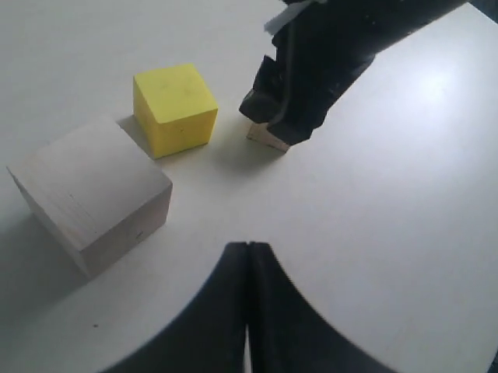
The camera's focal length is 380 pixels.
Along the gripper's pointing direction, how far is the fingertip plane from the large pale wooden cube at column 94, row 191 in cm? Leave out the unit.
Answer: 14.4
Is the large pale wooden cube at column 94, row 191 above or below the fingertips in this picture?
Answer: above
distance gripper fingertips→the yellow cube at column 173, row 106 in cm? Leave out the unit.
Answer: 25.2
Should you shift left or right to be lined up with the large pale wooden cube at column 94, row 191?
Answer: left
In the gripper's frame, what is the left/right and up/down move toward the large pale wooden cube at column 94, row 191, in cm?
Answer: left by 10.8, down by 3.7
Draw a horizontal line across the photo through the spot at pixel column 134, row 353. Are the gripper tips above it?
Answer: yes
